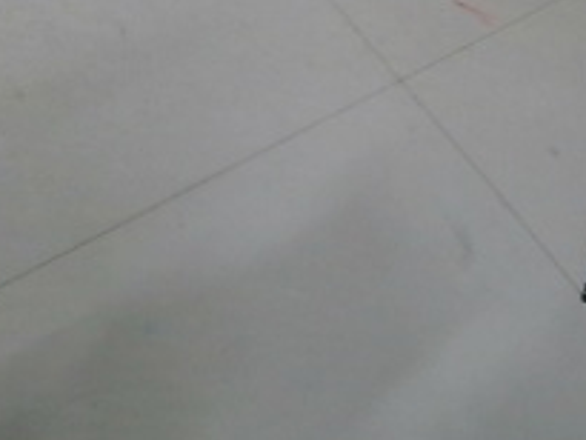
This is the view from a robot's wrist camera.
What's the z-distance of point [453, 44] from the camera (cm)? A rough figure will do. 19
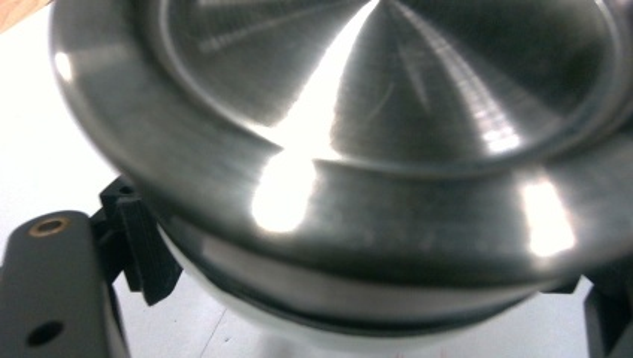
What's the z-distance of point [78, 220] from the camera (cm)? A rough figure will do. 7
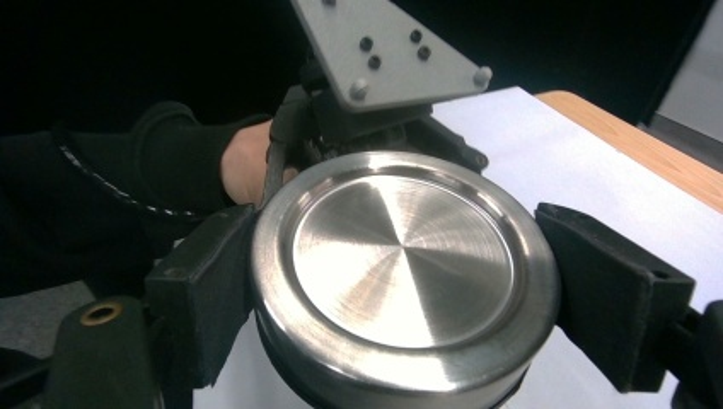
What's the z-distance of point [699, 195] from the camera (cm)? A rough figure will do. 41
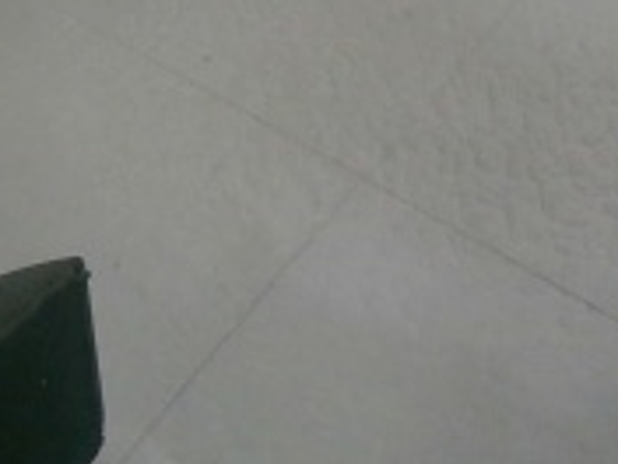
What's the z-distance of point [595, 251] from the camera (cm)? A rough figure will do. 14
